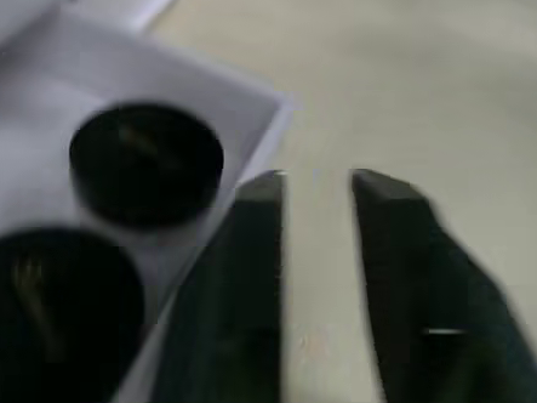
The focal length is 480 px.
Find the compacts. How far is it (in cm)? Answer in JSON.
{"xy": [146, 162], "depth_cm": 16.0}
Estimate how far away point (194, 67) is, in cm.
19.2
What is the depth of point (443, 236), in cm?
7.4
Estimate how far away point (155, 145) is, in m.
0.16
